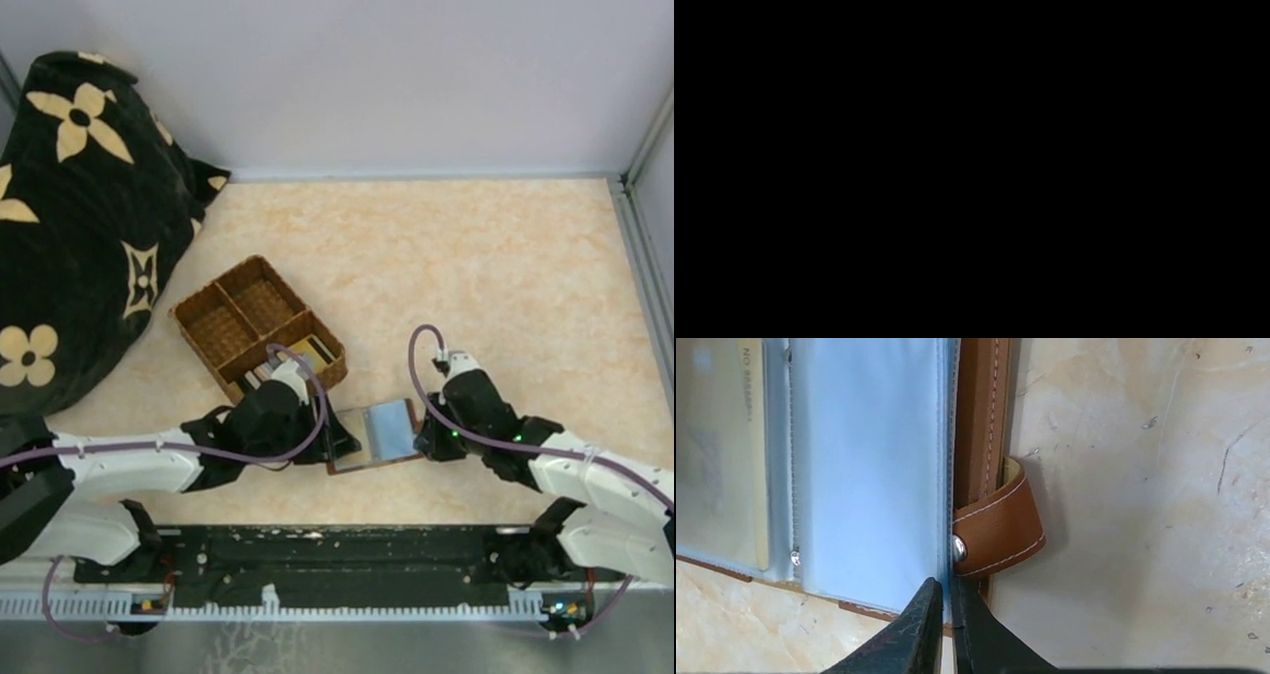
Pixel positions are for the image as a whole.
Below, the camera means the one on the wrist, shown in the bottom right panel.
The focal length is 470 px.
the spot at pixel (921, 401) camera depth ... 13.7 centimeters.
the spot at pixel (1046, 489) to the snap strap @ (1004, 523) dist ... 1.7 centimeters.
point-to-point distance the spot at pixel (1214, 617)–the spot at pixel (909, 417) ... 10.3 centimeters.
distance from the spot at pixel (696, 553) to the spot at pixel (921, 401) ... 12.4 centimeters.
